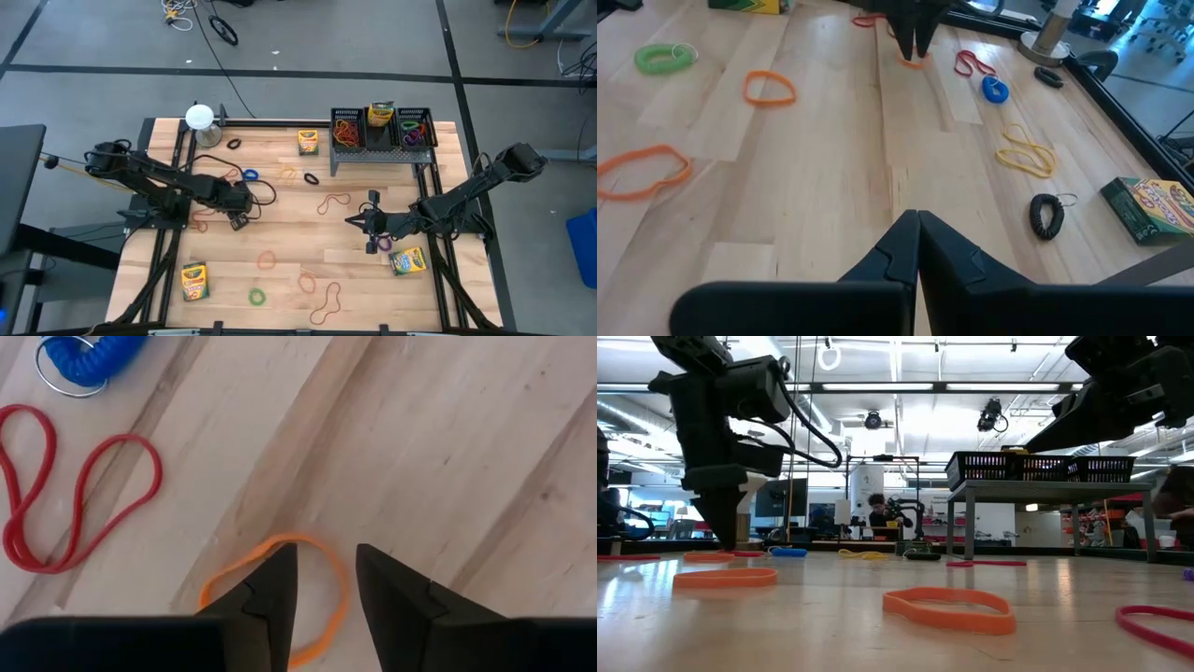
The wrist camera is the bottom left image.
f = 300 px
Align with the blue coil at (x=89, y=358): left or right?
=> That's left.
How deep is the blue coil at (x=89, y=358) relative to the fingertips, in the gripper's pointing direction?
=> 3.1 centimetres along the approach axis.
